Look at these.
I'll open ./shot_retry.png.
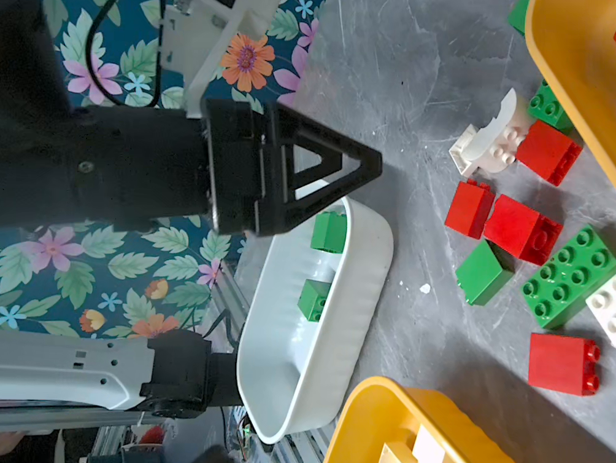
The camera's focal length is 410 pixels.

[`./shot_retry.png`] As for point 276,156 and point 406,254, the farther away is point 406,254.
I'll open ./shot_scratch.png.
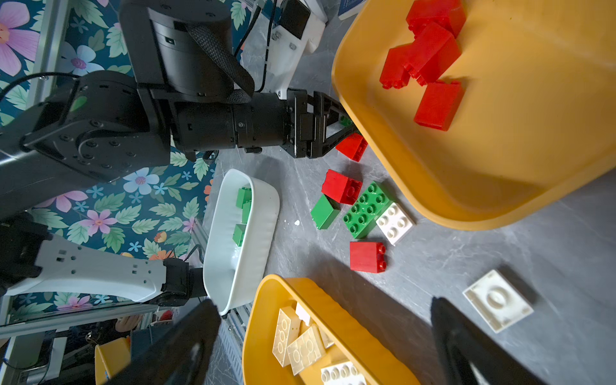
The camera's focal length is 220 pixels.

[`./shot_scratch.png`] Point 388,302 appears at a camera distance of 24 cm.
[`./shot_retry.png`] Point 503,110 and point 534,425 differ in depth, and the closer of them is point 534,425.
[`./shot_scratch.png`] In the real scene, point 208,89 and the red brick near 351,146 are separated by 18 cm, point to point.
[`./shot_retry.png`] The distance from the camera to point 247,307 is 74 cm.
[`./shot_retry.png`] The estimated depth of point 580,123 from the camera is 19 cm.
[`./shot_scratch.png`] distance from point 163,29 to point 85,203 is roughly 76 cm
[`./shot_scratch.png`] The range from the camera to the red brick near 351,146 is 29 cm.
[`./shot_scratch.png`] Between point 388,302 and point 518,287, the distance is 12 cm.
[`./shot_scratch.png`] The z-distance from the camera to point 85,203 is 62 cm.
